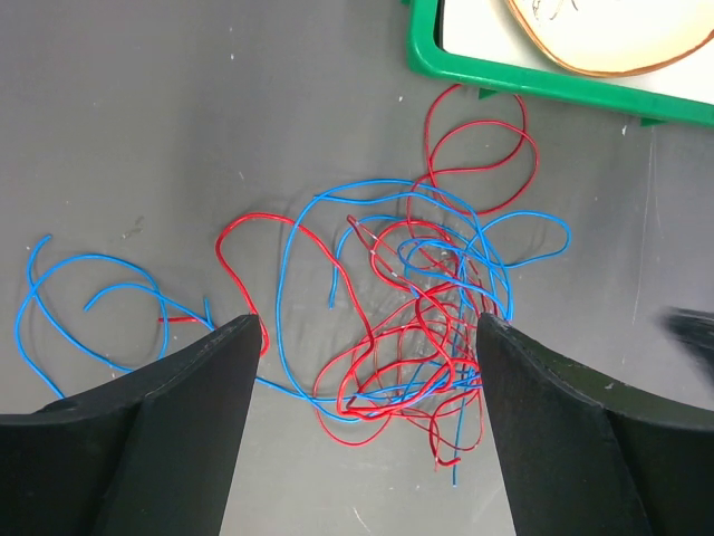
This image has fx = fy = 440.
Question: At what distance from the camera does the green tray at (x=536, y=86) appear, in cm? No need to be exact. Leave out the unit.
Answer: 23

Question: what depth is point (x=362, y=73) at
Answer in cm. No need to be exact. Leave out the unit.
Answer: 27

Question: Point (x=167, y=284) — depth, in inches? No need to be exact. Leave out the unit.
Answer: 11

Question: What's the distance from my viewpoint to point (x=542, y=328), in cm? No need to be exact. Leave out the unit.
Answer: 33

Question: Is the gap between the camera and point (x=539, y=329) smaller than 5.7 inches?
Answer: nope

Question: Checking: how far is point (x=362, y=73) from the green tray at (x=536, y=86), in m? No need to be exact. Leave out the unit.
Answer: 0.10

